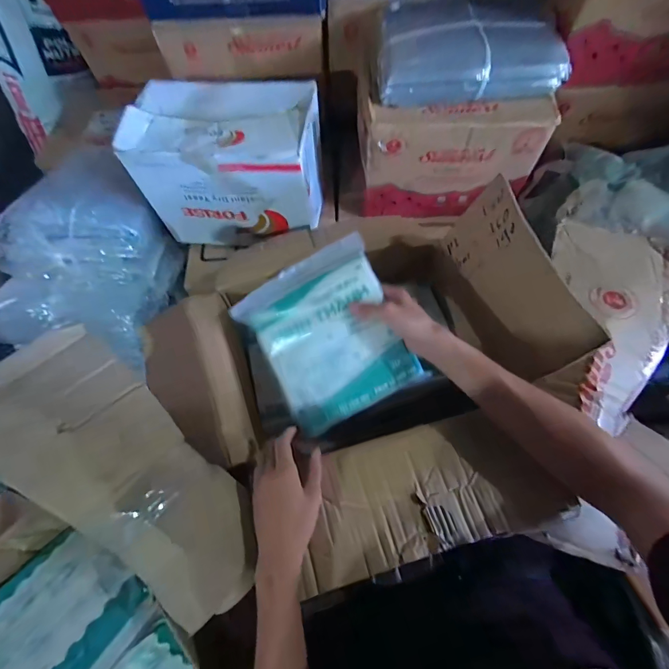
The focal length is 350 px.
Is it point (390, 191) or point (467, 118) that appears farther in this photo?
point (390, 191)

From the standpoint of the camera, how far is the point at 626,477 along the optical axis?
35.1 cm

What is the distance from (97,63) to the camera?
3.305 ft

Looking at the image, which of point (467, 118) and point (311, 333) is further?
point (467, 118)

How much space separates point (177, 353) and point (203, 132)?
40.3 centimetres

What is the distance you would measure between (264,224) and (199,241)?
20.2cm

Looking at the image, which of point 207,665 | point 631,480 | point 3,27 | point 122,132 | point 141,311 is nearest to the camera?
point 631,480

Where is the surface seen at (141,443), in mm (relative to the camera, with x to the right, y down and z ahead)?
(-235, 133, 431)

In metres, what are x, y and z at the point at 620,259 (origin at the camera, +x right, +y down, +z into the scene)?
(0.412, -0.108, 0.510)

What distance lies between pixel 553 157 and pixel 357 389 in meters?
0.77

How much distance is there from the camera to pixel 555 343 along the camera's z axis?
43.9 centimetres

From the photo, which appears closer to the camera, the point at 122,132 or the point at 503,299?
the point at 503,299

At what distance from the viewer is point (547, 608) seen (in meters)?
0.39

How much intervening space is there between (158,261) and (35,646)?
678mm

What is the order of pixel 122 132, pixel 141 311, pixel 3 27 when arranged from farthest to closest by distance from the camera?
1. pixel 3 27
2. pixel 141 311
3. pixel 122 132

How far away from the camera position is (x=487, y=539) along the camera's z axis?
0.42 metres

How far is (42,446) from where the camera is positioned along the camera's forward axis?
0.39 meters

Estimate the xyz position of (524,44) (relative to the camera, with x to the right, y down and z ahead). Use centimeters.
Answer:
(33.7, -51.3, 62.6)

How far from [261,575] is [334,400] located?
0.22 metres

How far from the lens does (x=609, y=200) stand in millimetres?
724

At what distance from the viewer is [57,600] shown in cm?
46.9

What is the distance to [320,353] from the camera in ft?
1.69

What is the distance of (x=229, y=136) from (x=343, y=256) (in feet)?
1.06
